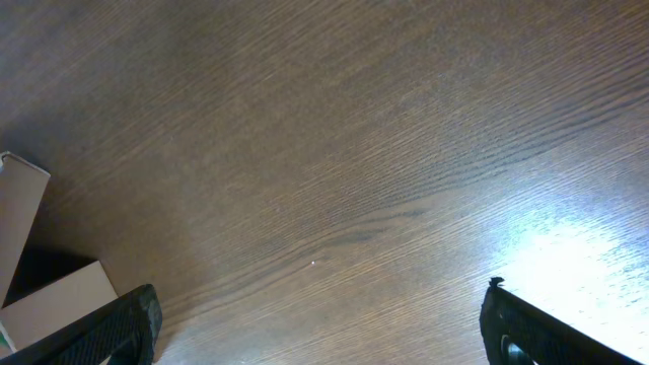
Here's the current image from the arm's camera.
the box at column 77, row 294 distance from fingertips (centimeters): 34
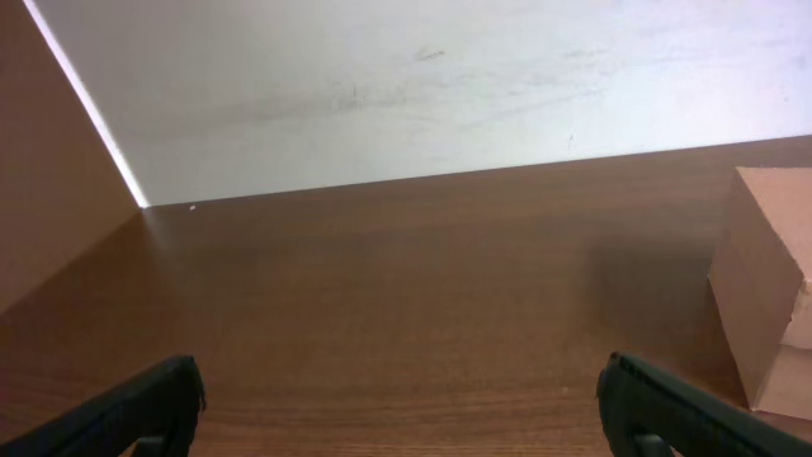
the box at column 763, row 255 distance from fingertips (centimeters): 26
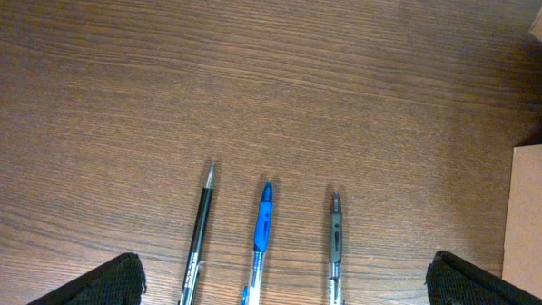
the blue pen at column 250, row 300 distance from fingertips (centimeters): 17
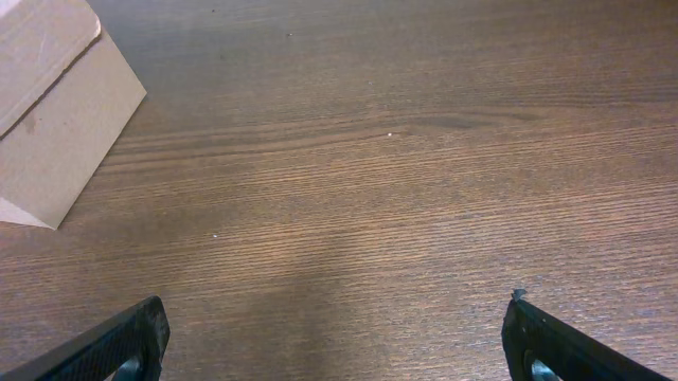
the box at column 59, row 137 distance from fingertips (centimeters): 23
